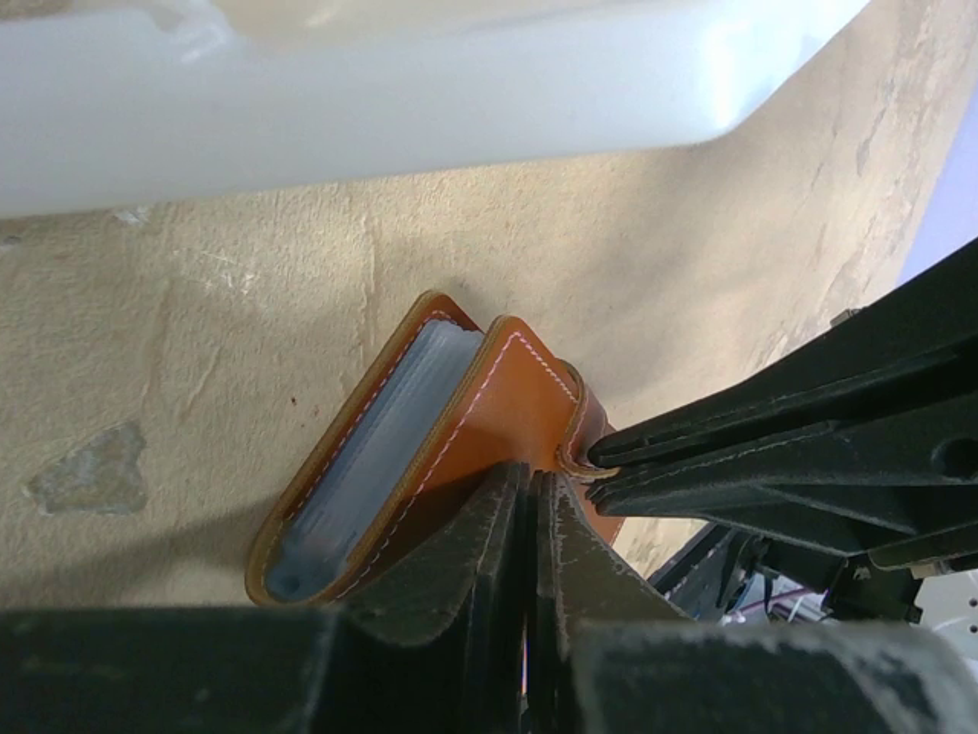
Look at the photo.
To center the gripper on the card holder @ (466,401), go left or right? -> left
